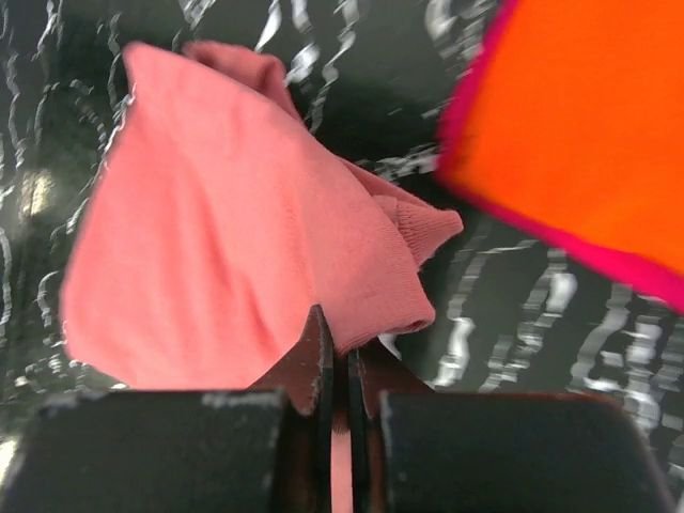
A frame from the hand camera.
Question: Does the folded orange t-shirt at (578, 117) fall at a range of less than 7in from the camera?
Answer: No

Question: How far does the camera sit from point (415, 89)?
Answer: 26.3cm

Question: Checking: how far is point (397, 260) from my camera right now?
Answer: 11.7cm

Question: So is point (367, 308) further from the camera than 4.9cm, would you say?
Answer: Yes

